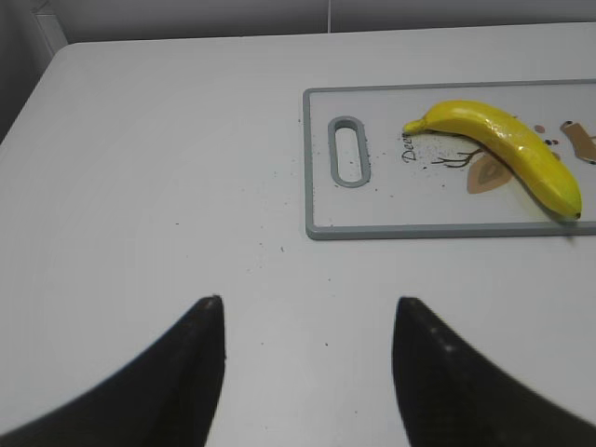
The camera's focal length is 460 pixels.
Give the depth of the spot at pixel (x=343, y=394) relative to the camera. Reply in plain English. The spot at pixel (x=343, y=394) appears at a camera distance of 33.0 centimeters.
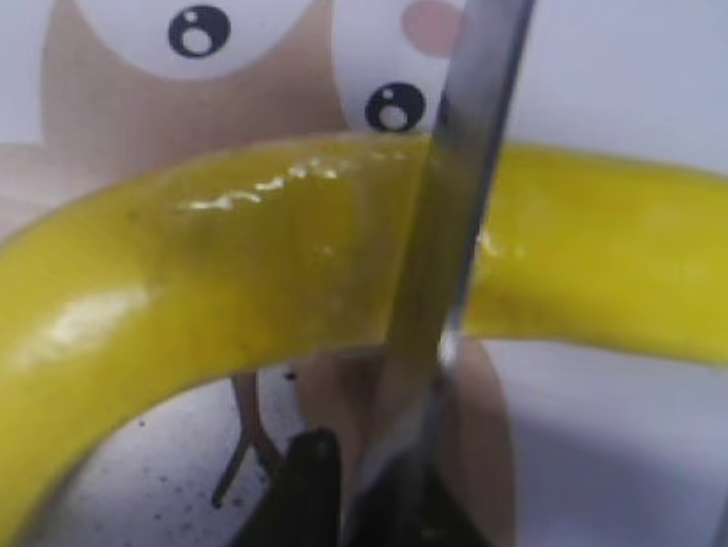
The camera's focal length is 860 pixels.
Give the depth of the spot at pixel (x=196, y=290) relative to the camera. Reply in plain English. The spot at pixel (x=196, y=290) appears at a camera distance of 12.2 centimeters.
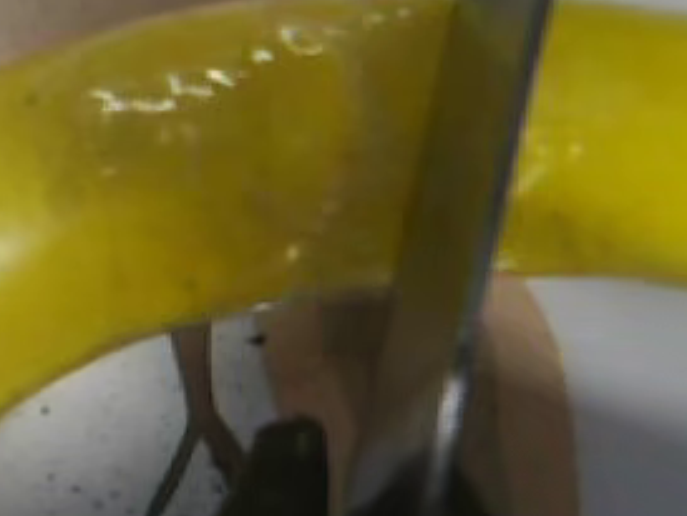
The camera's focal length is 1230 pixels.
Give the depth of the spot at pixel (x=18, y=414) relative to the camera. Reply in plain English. The spot at pixel (x=18, y=414) appears at a camera distance of 14.3 centimeters.
